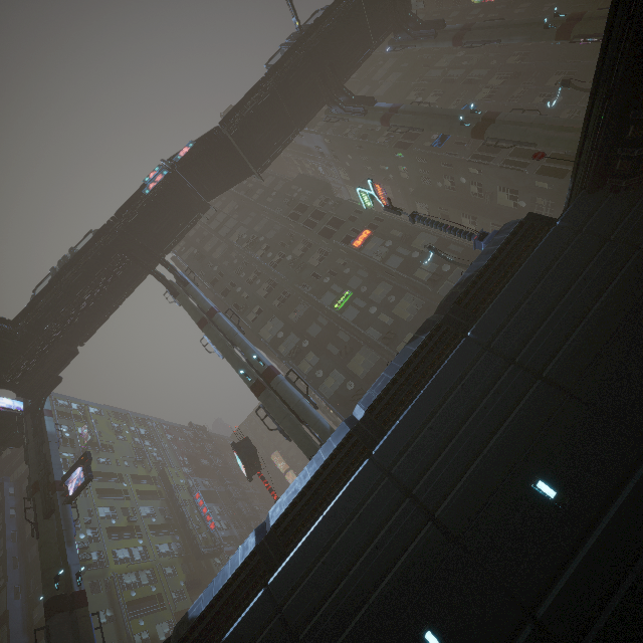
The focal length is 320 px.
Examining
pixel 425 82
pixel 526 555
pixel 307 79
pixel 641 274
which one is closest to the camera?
pixel 526 555

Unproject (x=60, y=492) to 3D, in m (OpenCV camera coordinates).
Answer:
(-20.45, 13.44, 25.22)

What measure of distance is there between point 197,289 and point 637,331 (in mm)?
29030

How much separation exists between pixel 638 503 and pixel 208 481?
6739cm

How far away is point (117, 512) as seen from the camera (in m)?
41.8

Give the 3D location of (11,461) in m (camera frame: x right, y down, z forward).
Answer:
(-41.42, 18.73, 42.97)

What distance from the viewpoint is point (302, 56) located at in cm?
2909

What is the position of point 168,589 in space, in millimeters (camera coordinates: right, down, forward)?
(-18139, 31699, 38062)

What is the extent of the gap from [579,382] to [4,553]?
167 feet

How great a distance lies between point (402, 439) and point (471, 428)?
2.44 meters

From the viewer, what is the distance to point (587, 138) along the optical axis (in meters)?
11.4

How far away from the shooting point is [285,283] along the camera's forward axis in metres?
34.2

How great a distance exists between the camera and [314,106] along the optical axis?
32.1 m

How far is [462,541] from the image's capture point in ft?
33.0

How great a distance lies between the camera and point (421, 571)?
32.8 ft

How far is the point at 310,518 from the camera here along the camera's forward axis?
41.1ft

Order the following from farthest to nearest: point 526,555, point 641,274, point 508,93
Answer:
1. point 508,93
2. point 641,274
3. point 526,555

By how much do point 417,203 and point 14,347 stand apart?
139 feet

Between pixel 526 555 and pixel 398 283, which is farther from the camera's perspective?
pixel 398 283

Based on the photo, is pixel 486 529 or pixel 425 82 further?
pixel 425 82

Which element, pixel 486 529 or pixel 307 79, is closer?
pixel 486 529

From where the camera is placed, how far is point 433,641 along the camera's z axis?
30.3 feet

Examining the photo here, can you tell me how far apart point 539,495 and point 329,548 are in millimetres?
7182
